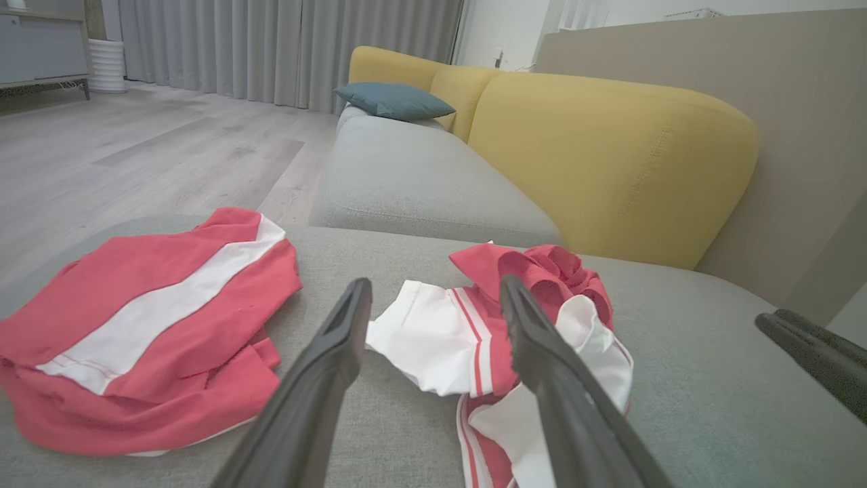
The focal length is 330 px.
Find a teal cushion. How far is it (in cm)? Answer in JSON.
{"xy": [393, 100], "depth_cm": 159.6}
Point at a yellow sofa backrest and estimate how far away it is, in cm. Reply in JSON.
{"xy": [609, 156], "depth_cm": 70.8}
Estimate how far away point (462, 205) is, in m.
0.71
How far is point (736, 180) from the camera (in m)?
0.67
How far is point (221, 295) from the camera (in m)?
0.26
